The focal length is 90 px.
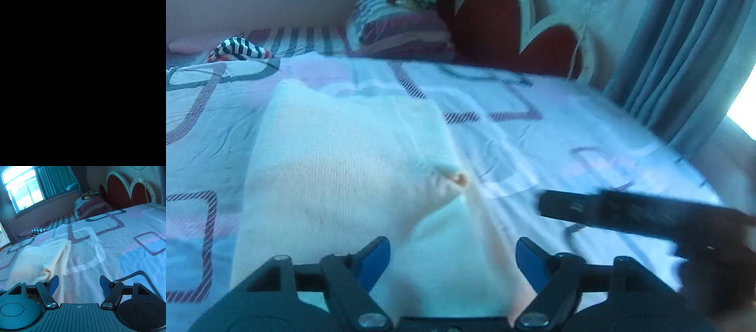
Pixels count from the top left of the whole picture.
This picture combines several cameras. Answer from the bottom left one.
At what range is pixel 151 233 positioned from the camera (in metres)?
0.277

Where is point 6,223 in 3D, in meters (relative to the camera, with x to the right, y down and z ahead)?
(-1.720, -0.613, 1.588)

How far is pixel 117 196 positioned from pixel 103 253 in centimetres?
130.5

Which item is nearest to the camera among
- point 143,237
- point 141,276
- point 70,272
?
point 141,276

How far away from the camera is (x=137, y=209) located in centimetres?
48.3

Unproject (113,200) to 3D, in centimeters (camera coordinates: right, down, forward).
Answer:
(50.1, -79.0, 136.4)

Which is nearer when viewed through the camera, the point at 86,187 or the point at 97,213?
the point at 97,213

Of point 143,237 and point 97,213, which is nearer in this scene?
point 143,237

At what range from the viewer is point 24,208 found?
1.893 metres

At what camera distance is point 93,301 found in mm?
165

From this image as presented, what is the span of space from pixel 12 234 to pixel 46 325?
237.8 cm

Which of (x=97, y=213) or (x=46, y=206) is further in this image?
(x=46, y=206)

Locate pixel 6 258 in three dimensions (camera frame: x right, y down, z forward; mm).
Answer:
(-457, 51, 438)

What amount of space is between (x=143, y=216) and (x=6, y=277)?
2.282ft

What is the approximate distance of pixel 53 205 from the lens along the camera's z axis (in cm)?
178.9

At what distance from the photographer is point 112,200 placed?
1378 millimetres

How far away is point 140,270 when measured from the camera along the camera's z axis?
7.44 inches

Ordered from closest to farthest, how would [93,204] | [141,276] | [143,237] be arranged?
1. [141,276]
2. [143,237]
3. [93,204]

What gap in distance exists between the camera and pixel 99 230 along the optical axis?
1.270 feet

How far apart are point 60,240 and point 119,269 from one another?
0.763ft

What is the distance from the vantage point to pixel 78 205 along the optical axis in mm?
1415

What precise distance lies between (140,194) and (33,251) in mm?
1018

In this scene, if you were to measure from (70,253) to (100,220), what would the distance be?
25.1 cm
